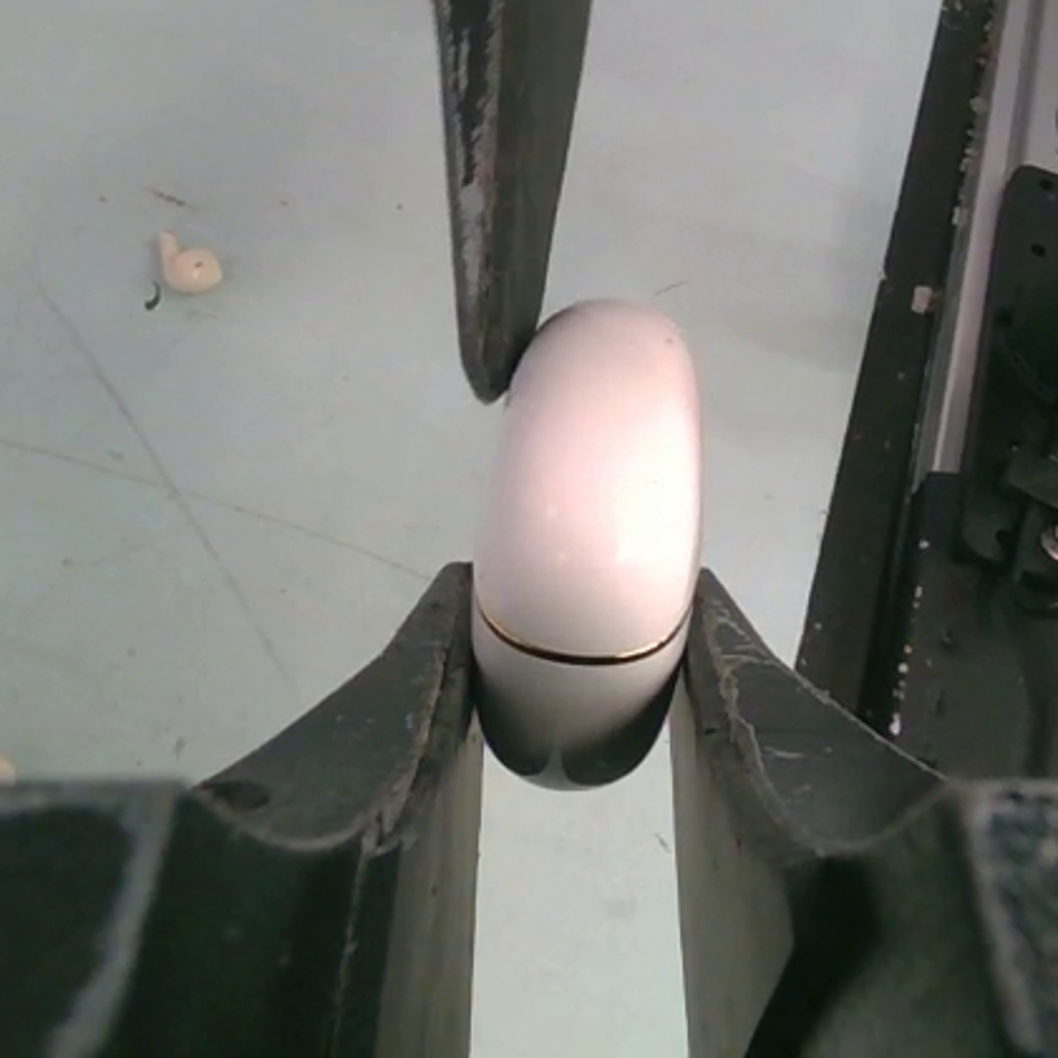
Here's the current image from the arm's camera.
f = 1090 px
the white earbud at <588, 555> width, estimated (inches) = 0.9
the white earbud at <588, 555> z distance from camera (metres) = 0.102
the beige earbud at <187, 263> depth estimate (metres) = 0.382
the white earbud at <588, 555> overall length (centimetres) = 5.3
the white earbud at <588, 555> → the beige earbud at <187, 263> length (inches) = 12.8
